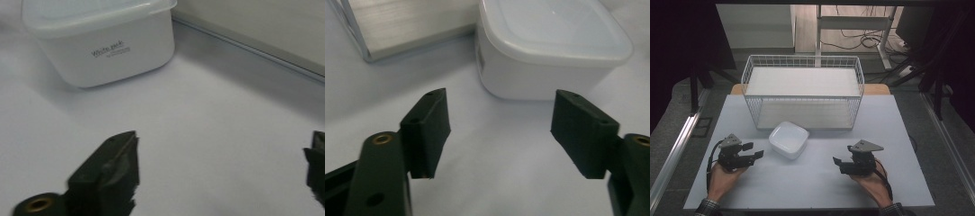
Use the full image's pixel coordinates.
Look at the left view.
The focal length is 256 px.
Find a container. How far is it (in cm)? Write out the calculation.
Position in the image: (99, 37)
Opposite edges: (37, 40), (174, 40)
Size in the image = 174 - 37 = 137 px
True size ≈ 10.5 cm
Depth = focal length × true size / size in the image = 256 × 10.5 / 137 = 19.6 cm
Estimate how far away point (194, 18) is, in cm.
26.4
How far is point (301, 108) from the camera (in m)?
0.202
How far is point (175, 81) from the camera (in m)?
0.227
